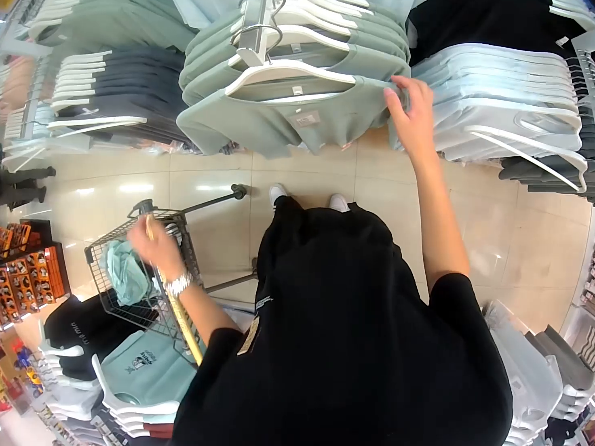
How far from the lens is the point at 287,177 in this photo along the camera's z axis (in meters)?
1.419

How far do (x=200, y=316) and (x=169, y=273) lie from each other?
102mm

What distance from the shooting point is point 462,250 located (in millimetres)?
343

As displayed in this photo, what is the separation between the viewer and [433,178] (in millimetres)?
341

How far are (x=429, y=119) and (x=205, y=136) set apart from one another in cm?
47.1

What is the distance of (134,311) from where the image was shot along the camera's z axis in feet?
3.186

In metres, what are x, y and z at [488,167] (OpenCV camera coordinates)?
(1.136, -0.357, 1.143)

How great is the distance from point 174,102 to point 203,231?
1.195 meters

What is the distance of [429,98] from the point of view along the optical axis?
0.321 m

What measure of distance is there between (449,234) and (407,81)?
0.246 m

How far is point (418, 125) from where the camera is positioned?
1.064ft

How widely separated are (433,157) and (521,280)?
6.451ft

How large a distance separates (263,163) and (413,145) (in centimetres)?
116.6

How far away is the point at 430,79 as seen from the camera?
0.399 meters

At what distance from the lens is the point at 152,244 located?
41.1 centimetres

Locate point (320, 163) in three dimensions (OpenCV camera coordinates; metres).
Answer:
(0.128, -0.336, 1.378)

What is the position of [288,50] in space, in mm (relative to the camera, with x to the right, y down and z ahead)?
(-13, -300, 358)

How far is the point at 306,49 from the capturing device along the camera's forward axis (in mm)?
366
